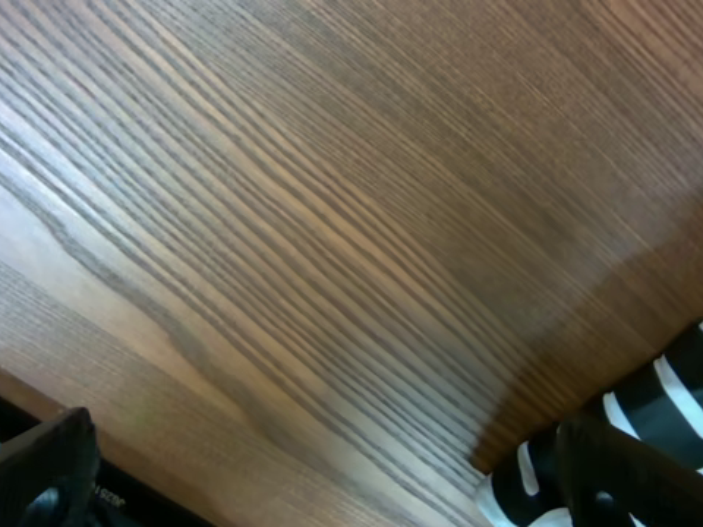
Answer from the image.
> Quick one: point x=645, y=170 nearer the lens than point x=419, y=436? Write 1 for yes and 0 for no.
1
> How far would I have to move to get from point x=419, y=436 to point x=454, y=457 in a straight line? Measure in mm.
~27mm
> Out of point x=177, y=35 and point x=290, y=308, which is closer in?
point x=177, y=35
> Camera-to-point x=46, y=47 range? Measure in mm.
~203mm
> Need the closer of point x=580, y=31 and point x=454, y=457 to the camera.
point x=580, y=31
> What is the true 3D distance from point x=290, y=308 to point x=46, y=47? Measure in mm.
~164mm
